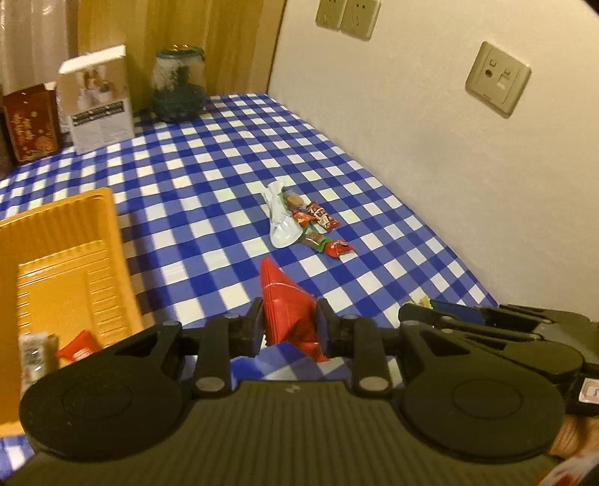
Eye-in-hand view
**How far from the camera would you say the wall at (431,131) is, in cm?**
40 centimetres

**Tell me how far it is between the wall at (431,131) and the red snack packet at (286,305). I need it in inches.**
16 inches

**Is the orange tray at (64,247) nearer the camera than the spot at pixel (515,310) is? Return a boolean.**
false

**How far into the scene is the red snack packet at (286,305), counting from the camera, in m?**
0.14 metres

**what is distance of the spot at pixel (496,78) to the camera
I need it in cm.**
26 centimetres

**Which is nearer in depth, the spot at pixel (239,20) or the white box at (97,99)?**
the white box at (97,99)

